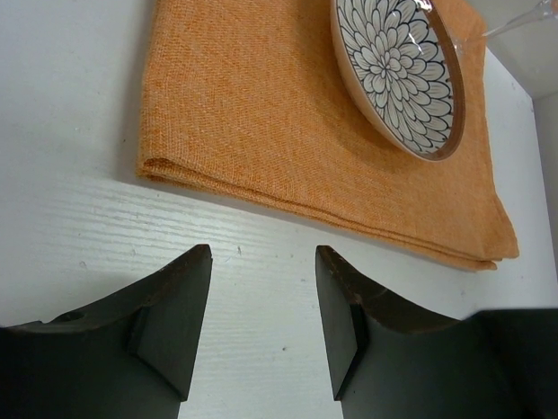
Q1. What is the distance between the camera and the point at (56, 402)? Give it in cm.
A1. 5.1 centimeters

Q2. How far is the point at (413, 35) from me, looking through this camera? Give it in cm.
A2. 37.9 centimeters

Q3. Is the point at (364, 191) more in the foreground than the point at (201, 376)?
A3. nope

